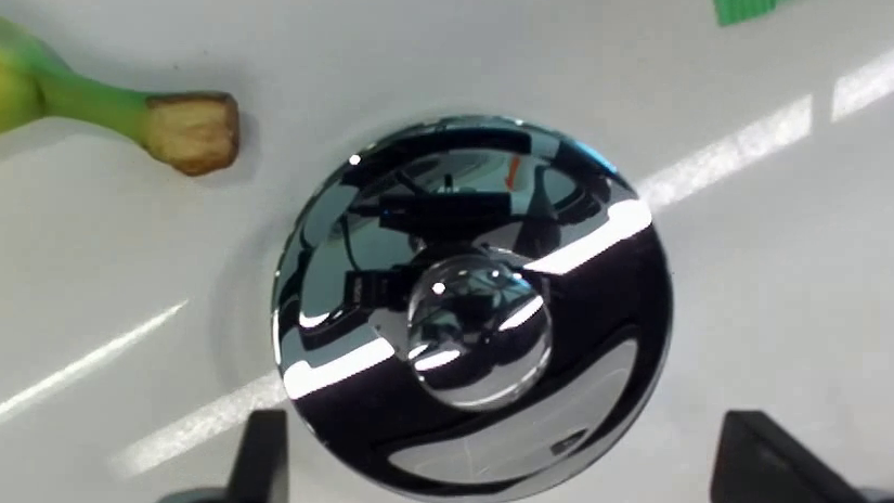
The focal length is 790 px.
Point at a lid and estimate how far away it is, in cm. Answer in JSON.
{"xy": [475, 275], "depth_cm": 22.4}
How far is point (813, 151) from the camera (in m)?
0.25
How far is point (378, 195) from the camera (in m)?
0.23
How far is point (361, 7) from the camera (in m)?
0.24
